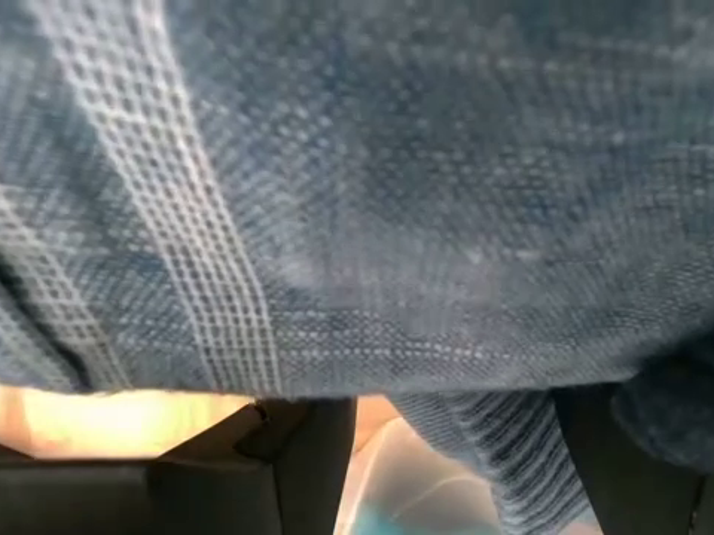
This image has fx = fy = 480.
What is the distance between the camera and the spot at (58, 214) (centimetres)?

5.1

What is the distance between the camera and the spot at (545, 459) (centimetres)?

9.4

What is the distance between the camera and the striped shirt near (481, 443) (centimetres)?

9.0

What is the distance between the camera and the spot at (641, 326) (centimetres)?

5.7

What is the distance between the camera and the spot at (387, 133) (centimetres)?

4.4

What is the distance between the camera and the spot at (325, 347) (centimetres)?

6.2

